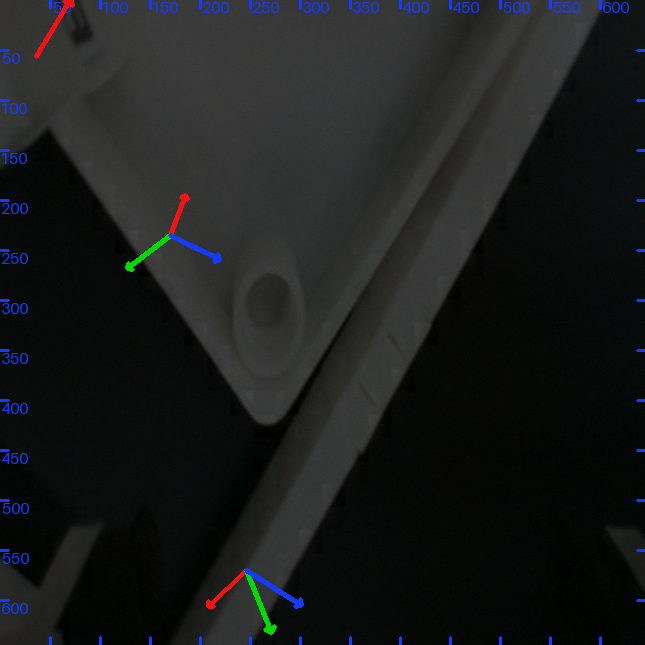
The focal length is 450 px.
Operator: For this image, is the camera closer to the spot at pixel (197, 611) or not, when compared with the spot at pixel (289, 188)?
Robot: no
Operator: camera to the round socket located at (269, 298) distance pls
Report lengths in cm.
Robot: 22.9 centimeters
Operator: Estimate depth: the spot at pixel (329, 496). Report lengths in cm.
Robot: 23.6 centimeters
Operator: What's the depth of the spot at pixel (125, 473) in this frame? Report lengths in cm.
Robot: 24.4 centimeters
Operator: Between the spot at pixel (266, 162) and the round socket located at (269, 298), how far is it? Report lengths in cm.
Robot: 3.8 centimeters
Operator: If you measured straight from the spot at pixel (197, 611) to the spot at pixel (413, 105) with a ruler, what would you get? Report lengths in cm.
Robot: 19.7 centimeters
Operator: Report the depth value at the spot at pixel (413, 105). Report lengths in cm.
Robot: 22.8 centimeters
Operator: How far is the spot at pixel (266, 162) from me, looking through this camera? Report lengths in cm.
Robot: 22.0 centimeters
